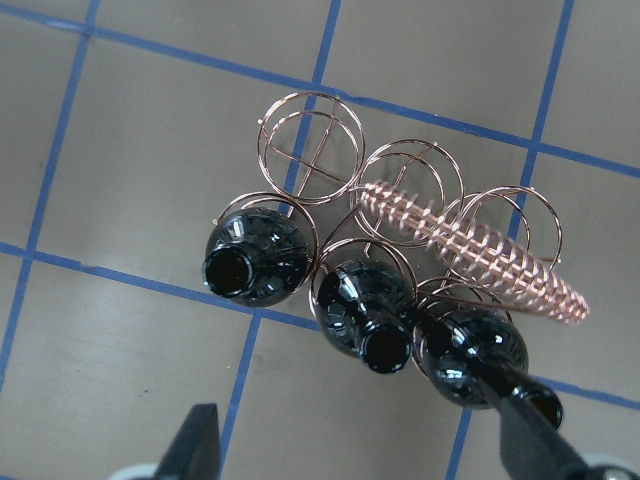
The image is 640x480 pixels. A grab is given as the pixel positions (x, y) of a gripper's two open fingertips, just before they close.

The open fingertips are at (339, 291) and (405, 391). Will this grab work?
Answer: Yes

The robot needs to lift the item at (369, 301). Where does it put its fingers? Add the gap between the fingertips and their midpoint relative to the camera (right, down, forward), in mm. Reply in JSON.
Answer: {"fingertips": [[337, 352], [421, 318]], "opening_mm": 53, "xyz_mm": [31, 58, 271]}

